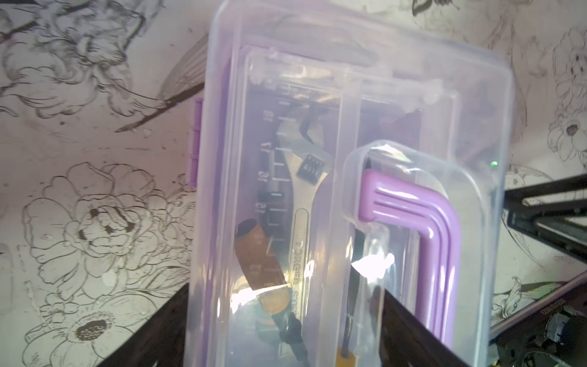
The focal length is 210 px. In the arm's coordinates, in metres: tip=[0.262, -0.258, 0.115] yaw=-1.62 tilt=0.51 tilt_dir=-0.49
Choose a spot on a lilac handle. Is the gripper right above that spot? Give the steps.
Lilac handle: at (402, 193)
Spot straight below the gripper: (260, 234)
Offset right in the image ≈ 0.058 m
Offset up in the image ≈ 0.044 m
Image right, in the arm's axes = (cos(yaw), sin(yaw)) = (cos(-1.62), sin(-1.62)) = (-0.049, -0.999)
Image up, in the arm's axes = (-sin(yaw), cos(yaw)) = (0.999, -0.049)
Move = offset right · image right + offset up · image up = 0.058 · (-0.049, -0.999) + 0.044 · (0.999, -0.049) = (0.041, -0.060) m
Goal = tip + move = (0.262, -0.258) + (0.041, -0.060) = (0.303, -0.318) m
Length of the move = √(0.041² + (-0.060)²) = 0.073 m
Lined up (within 0.02 m)? 0.073 ≥ 0.02, so no
